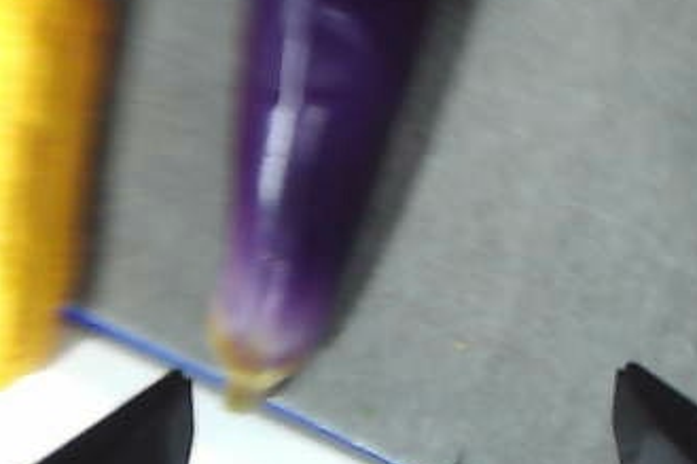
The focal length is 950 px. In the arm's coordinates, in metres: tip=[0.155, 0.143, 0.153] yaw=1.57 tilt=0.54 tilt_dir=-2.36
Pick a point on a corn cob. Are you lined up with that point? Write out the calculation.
Corn cob: at (15, 151)
Going straight down, the gripper lands at: (605, 286)
Error right in the picture: about -0.154 m
Error up in the picture: about 0.034 m
Picture right, in the arm's axes = (cos(yaw), sin(yaw)) = (cos(1.57), sin(1.57)) = (0.001, 1.000)
Picture up, in the arm's axes = (-sin(yaw), cos(yaw)) = (-1.000, 0.001)
Move = error right * picture right + error up * picture up = -0.154 * (0.001, 1.000) + 0.034 * (-1.000, 0.001) = (-0.034, -0.154) m
Target = tip + move = (0.155, 0.143) + (-0.034, -0.154) = (0.121, -0.011) m
Length of the move = sqrt((-0.034)^2 + (-0.154)^2) = 0.158 m
Lined up (within 0.02 m)? 0.158 >= 0.02, so no
